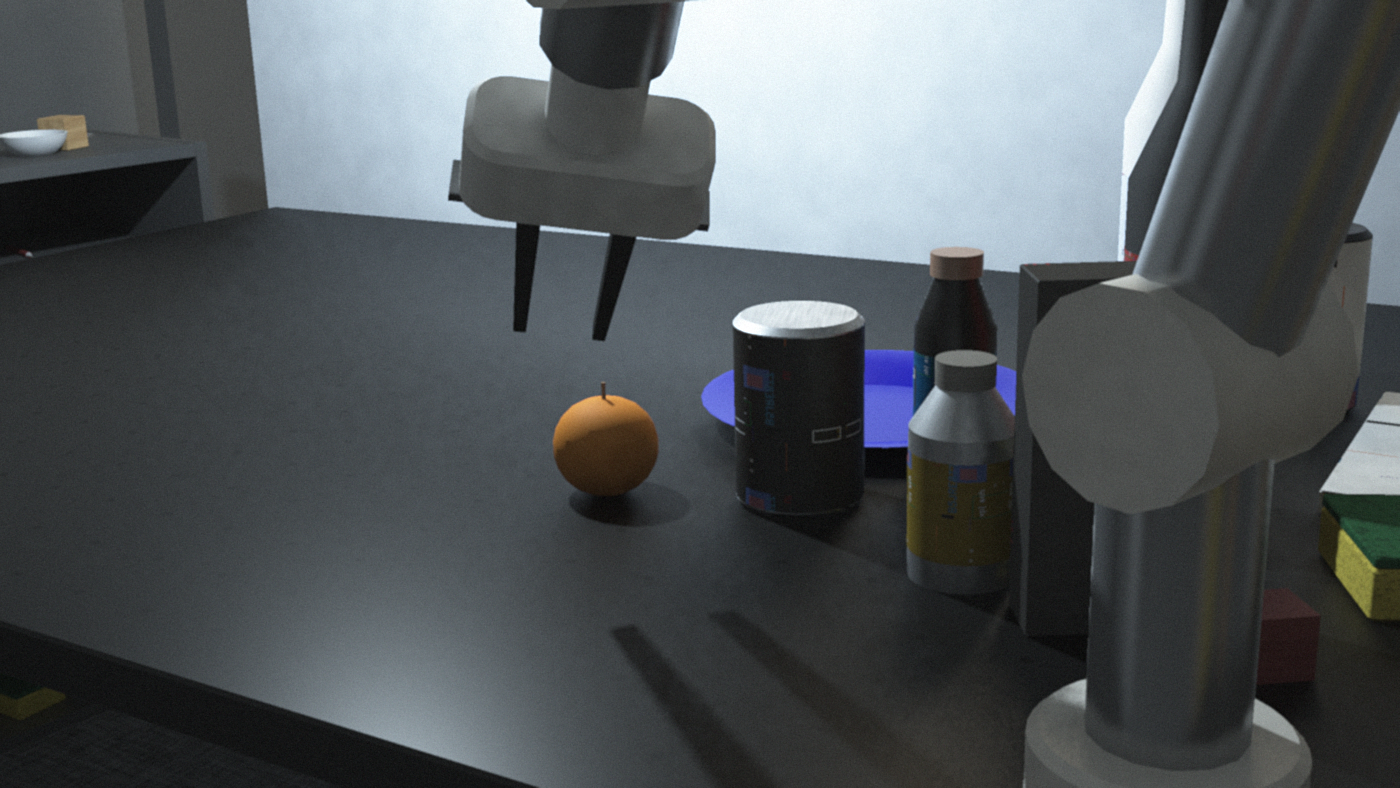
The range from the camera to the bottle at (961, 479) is 29.5 inches.
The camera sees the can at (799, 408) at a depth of 33.4 inches.
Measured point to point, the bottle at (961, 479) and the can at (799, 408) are 5.0 inches apart.
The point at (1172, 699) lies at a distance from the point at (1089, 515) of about 7.2 inches.
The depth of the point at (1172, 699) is 20.8 inches.
